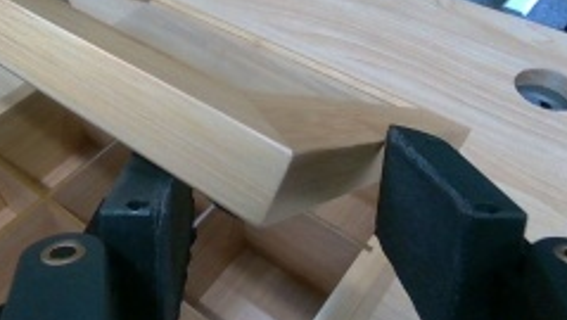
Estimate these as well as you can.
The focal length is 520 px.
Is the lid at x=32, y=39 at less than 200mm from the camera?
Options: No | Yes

Yes

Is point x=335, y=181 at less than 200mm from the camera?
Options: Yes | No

Yes

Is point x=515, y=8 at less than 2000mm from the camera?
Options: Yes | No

Yes

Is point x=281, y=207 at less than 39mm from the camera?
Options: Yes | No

No

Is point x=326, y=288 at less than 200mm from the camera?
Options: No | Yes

No

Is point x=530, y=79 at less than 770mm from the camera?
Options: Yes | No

Yes

